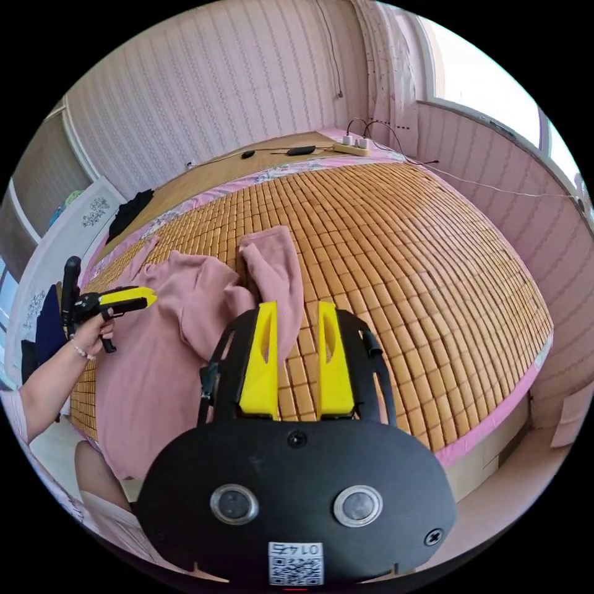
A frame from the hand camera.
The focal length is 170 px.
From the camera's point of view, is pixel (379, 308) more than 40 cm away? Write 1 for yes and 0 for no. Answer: 0
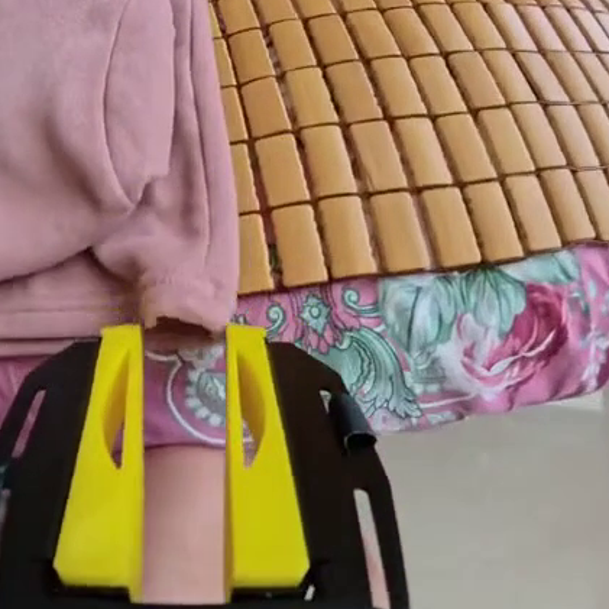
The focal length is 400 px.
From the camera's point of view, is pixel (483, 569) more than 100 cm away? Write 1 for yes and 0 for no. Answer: 0
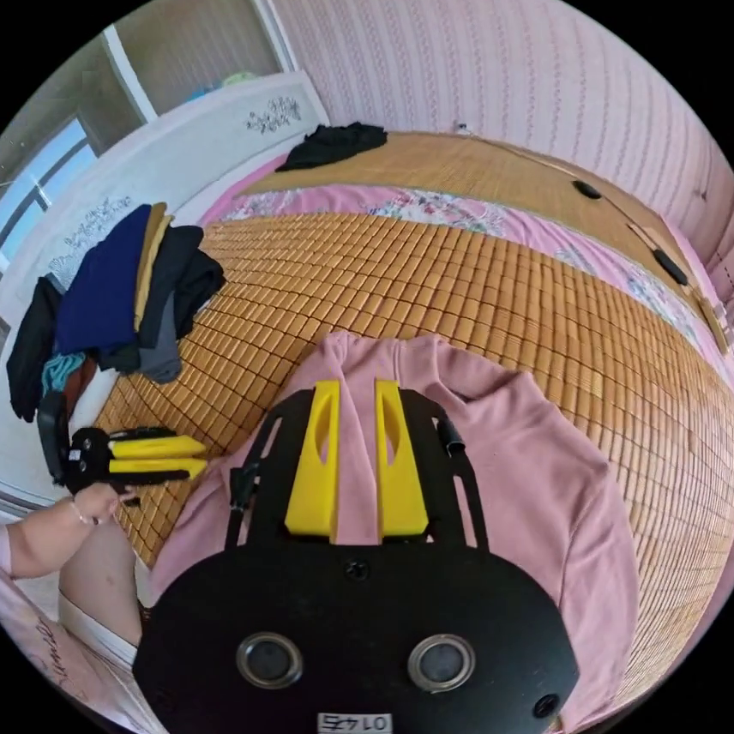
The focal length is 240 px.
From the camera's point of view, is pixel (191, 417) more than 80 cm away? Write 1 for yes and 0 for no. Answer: 0
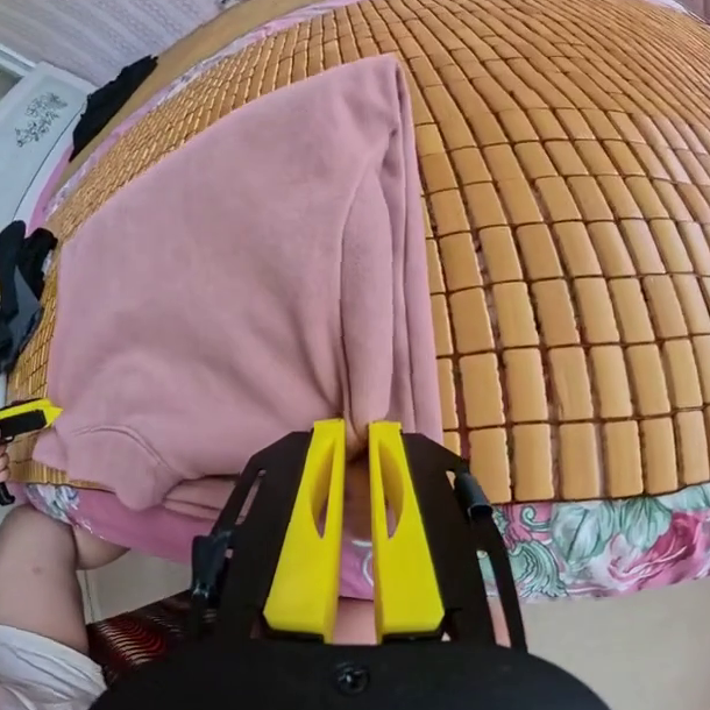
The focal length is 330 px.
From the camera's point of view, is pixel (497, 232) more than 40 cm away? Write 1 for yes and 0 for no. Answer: 0
